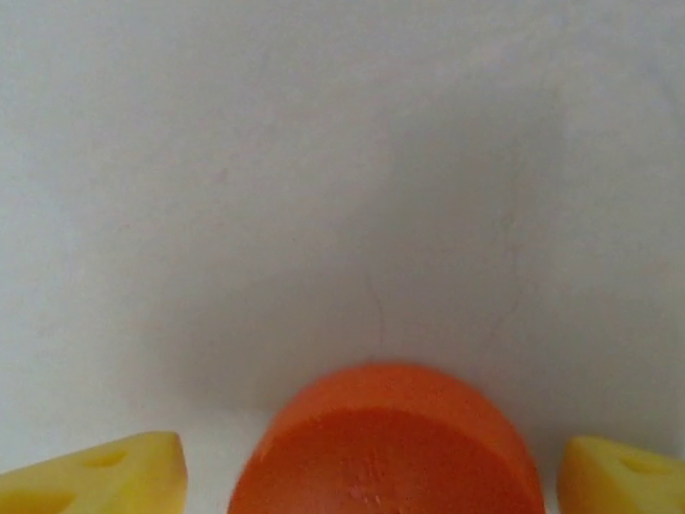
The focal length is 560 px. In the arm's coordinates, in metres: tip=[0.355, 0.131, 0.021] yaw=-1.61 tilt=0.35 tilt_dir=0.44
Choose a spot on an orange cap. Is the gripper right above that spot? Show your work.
Orange cap: at (389, 492)
Spot straight below the gripper: (372, 462)
Offset right in the image ≈ 0.004 m
Offset up in the image ≈ 0.002 m
Image right, in the arm's axes = (cos(yaw), sin(yaw)) = (cos(-1.61), sin(-1.61)) = (-0.039, -0.999)
Image up, in the arm's axes = (-sin(yaw), cos(yaw)) = (0.999, -0.039)
Move = offset right × image right + offset up × image up = 0.004 × (-0.039, -0.999) + 0.002 × (0.999, -0.039) = (0.002, -0.004) m
Goal = tip + move = (0.355, 0.131) + (0.002, -0.004) = (0.357, 0.127) m
Length of the move = √(0.002² + (-0.004)²) = 0.004 m
Lined up (within 0.02 m)? 0.004 < 0.02, so yes
